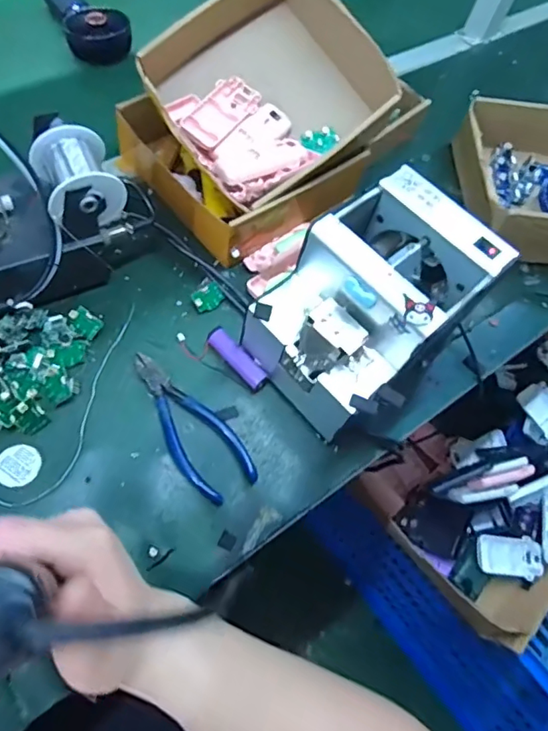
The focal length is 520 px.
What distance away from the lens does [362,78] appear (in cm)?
53.2

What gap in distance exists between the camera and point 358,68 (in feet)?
1.740

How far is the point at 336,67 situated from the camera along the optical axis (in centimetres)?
54.8

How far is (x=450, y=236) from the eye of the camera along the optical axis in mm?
424

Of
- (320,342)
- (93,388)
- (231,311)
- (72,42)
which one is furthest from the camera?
(72,42)

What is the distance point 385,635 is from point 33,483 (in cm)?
89.6

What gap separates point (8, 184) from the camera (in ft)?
1.529

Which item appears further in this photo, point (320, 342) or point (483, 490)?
point (483, 490)

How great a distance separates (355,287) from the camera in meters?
0.404

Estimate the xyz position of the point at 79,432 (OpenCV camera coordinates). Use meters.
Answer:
(-0.168, 0.056, 0.454)

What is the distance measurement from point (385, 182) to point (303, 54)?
0.757 ft

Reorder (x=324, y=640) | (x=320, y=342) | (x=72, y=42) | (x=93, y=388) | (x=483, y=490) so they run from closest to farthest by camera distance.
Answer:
(x=320, y=342) → (x=93, y=388) → (x=72, y=42) → (x=483, y=490) → (x=324, y=640)

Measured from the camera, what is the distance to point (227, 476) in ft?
1.502

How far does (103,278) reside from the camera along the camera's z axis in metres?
0.519

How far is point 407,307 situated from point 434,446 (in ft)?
1.598

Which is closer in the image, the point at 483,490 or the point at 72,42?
the point at 72,42

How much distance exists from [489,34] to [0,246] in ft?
2.616

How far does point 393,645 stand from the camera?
43.03 inches

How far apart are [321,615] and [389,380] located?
0.824 m

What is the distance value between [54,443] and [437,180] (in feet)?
1.754

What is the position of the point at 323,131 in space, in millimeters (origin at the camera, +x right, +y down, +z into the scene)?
(54, -255, 548)

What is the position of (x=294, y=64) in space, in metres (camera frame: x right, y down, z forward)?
(0.022, -0.337, 0.552)
